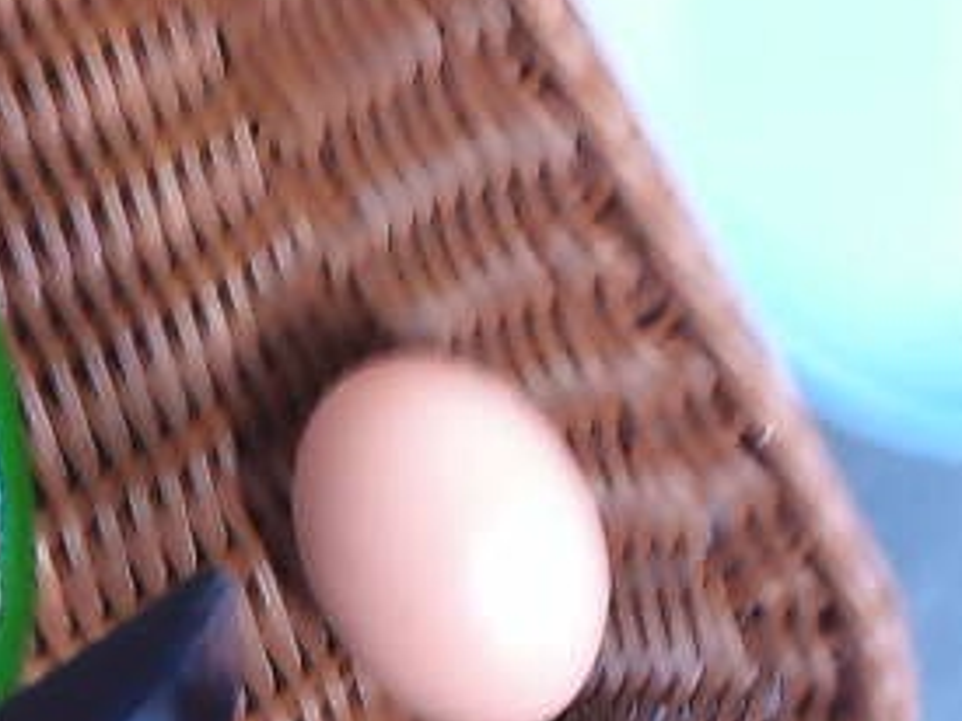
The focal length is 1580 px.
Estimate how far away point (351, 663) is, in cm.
25.4
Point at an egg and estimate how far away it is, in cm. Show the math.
Location: (442, 505)
Edge pixels: (351, 373), (554, 712)
Size in pixels = √((554 - 351)² + (712 - 373)²) = 395 px
Real size ≈ 5.9 cm
Depth = focal length × real size / size in pixels = 1580 × 5.9 / 395 = 23.6 cm
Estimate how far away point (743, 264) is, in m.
0.333
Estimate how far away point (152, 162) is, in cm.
25.7
